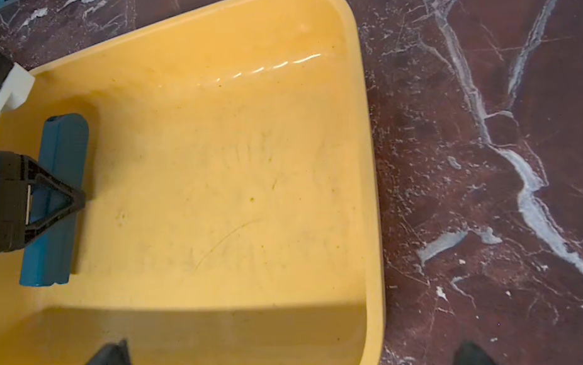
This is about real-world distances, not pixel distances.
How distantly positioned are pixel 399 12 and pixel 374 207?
16.7 centimetres

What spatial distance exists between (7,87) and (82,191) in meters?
0.104

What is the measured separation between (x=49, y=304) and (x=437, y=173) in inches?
14.15

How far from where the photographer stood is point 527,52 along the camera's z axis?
0.897 ft

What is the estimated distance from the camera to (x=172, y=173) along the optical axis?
0.372m

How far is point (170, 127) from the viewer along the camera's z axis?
38.5cm

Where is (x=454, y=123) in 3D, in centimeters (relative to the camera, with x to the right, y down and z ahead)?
(11.0, -3.8, 28.6)

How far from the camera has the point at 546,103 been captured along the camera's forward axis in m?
0.265

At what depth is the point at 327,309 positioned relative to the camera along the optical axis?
0.977ft

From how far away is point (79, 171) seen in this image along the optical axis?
0.392 metres

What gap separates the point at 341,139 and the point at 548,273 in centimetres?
14.7

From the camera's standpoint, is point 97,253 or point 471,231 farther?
point 97,253

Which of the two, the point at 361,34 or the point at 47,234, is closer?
the point at 361,34

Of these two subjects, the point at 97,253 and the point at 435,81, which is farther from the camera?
the point at 97,253

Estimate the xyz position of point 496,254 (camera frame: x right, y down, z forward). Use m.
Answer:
(0.122, 0.038, 0.263)

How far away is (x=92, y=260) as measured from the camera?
392 millimetres

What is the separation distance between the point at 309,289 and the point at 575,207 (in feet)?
0.556

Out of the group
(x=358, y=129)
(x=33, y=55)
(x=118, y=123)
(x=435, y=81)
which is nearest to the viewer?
(x=358, y=129)

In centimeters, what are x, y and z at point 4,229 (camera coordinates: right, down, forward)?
(-20.0, 2.9, 29.9)

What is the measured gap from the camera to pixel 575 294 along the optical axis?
0.245 m

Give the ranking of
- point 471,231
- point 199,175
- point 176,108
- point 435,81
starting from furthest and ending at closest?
point 176,108
point 199,175
point 435,81
point 471,231

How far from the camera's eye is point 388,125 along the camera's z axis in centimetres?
30.5

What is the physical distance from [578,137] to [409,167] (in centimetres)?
10.0
